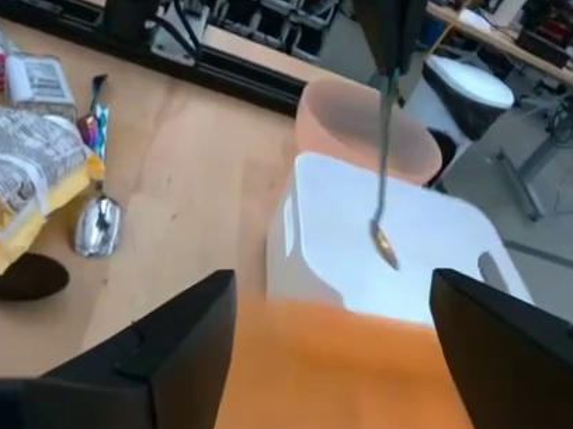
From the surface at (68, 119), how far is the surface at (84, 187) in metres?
roughly 0.054 m

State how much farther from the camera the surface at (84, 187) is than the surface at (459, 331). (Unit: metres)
roughly 0.244 m

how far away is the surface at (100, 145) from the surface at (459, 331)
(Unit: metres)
roughly 0.360 m

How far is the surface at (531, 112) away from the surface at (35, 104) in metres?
roughly 4.312 m

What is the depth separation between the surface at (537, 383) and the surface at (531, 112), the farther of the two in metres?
roughly 3.826 m

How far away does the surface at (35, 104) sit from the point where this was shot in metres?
roughly 0.343 m

